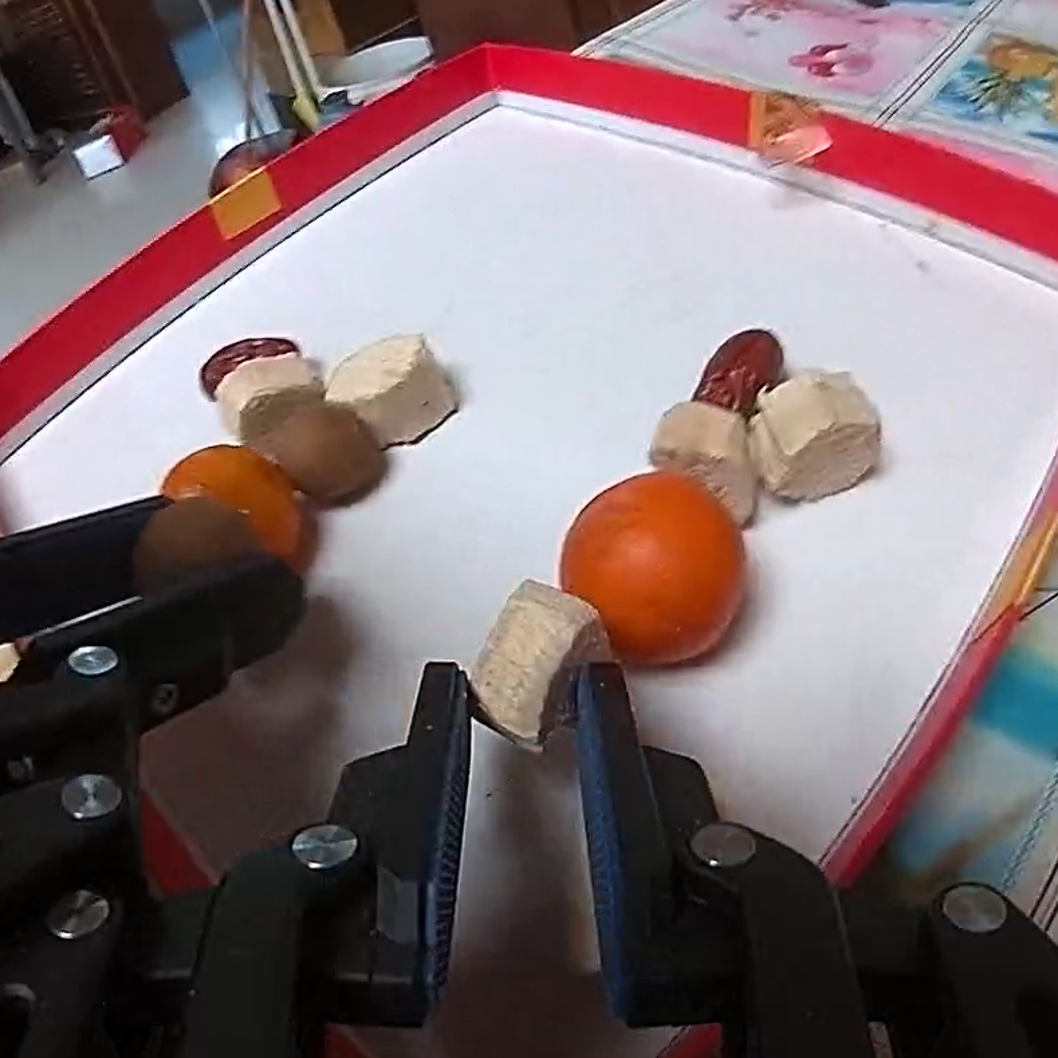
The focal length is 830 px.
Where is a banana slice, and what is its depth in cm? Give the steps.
Pixel: (531, 660)
Edge pixels: (494, 730), (577, 598)
Size in pixels = √((577 - 494)² + (730 - 598)²) = 156 px
Physical size ≈ 2.3 cm
Distance = focal length × physical size / size in pixels = 830 × 2.3 / 156 = 12.2 cm
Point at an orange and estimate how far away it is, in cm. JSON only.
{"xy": [652, 566], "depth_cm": 13.4}
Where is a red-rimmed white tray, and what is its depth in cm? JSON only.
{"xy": [933, 157], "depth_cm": 21.1}
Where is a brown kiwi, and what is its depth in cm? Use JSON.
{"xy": [189, 539], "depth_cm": 14.1}
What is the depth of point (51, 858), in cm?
6.7
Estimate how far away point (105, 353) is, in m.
0.253
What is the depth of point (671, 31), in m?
0.369
